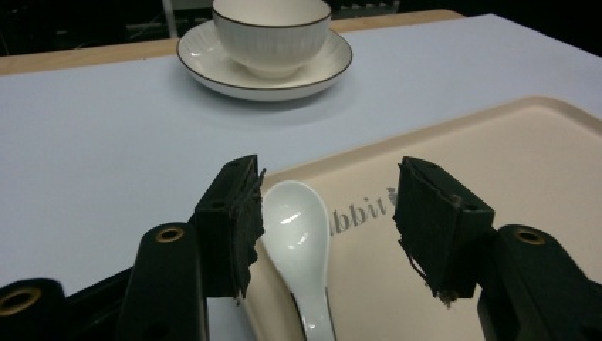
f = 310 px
Depth of the point at 104,309 from the viewer? Give it in centimetres.
Approximately 6.5 centimetres
Which has the larger distance to the camera, the point at 112,239 or the point at 237,31?
The point at 237,31
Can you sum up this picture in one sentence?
A robot gripper reaches toward a spoon on a tray, with a cup and saucer further back on the table.
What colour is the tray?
Light beige
Pick the nearer of the white spoon near 301,246 and the point at 547,43.
The white spoon near 301,246
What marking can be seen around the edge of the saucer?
A thin dark line
What distance is the point at 560,125 from the camera at? Give it in centimetres.
Approximately 31.4 centimetres
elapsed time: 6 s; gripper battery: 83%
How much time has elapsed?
The elapsed time is 6 s.
